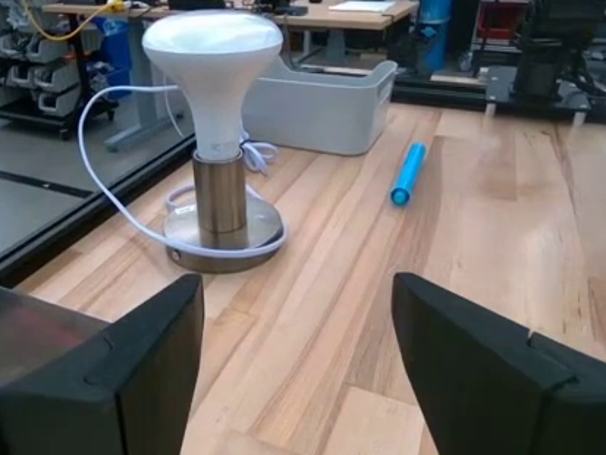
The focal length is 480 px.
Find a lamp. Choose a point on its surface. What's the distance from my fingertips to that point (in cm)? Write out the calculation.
Where the fingertips would meet: pixel (303, 299), depth ≈ 11.0 cm
Lamp: pixel (212, 49), depth ≈ 29.2 cm
Forward = object depth - fingertip depth = 29.2 - 11.0 = 18.2 cm
Right of the fingertips ≈ -3.9 cm
Down from the fingertips ≈ -12.2 cm
Straight-line distance = √(forward² + right² + down²) = √(18.2² + (-3.9)² + (-12.2)²) = 22.3 cm
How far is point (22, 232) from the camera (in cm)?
208.5
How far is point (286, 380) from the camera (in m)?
0.274
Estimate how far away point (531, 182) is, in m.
0.485
